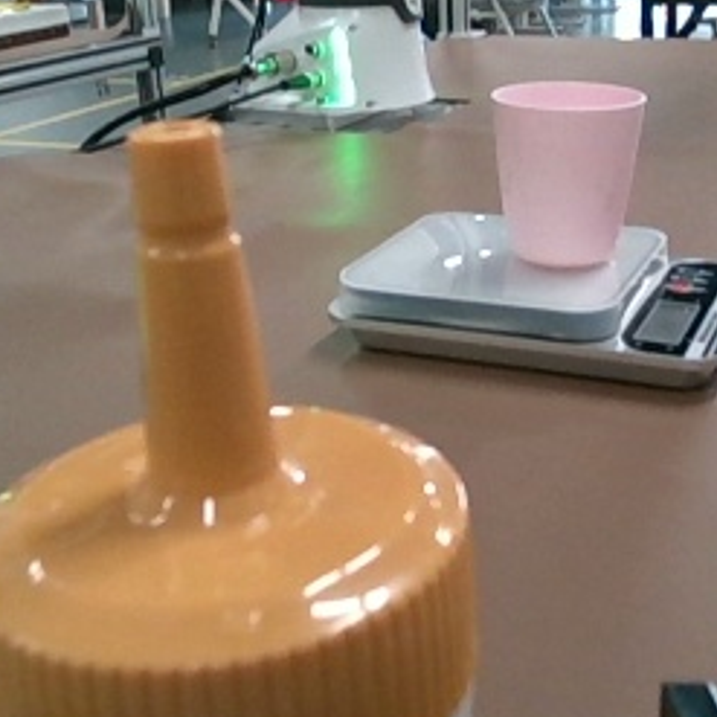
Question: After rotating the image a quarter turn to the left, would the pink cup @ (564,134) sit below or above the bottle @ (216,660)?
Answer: above

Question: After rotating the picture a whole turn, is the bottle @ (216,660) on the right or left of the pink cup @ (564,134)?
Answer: left

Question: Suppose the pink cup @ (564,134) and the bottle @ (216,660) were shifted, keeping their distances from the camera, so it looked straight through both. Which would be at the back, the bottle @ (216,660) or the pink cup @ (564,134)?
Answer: the pink cup

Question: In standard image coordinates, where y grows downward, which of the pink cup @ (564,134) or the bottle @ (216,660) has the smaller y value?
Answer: the pink cup

